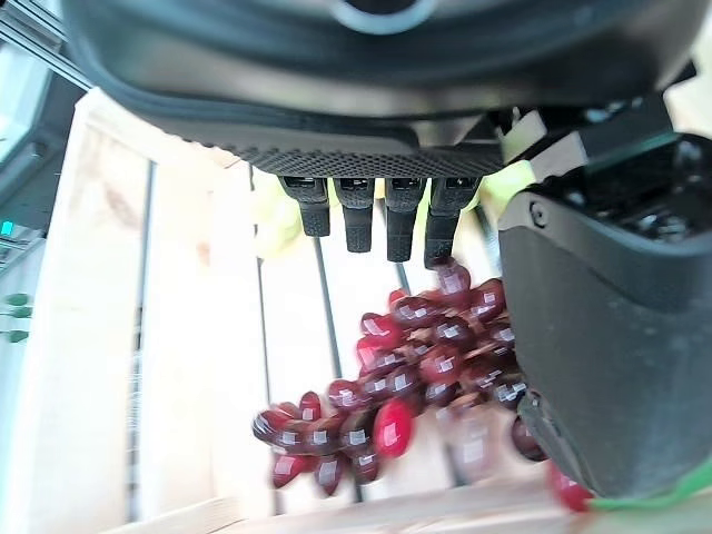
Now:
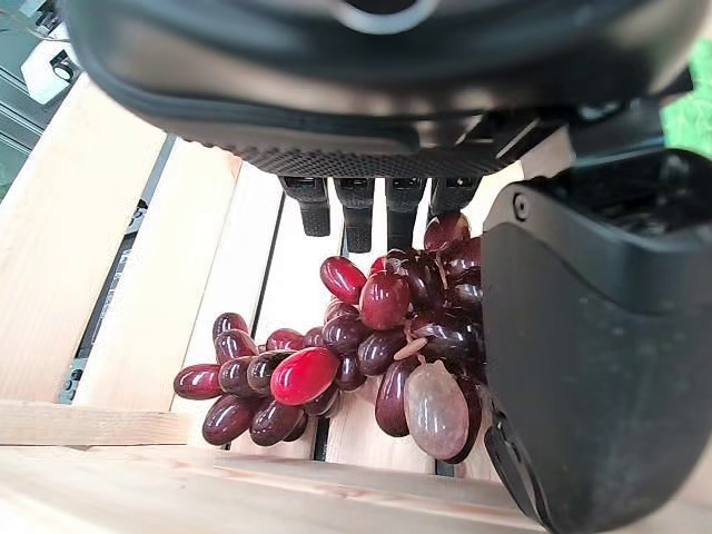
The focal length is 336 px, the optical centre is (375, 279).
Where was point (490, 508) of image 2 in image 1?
[490, 512]
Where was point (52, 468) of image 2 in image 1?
out of view
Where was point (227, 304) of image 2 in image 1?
[240, 388]
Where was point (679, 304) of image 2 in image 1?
on the gripper
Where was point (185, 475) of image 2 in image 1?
out of view
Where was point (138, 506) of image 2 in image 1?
out of view
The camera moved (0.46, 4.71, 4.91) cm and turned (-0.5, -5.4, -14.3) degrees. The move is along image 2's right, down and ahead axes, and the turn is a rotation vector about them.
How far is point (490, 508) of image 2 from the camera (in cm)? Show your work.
In image 1: (490, 512)
Lens distortion: small
Without the rotation = (490, 512) rotated by (0.5, 5.4, 14.3) degrees = (462, 540)
Shift in y = 540 - 508 = 32 px
Pixels from centre = 540 - 279 = 261 px
Depth = (focal length × move down - pixels from centre × move ahead) / shift = (336 × 4.71 - 261 × 4.91) / 32 = (1582.56 - 1281.51) / 32 = 301.05 / 32 = 9.4 cm
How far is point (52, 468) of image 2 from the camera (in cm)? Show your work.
In image 1: out of view, so can't triangulate
Estimated depth ≈ 11.7 cm
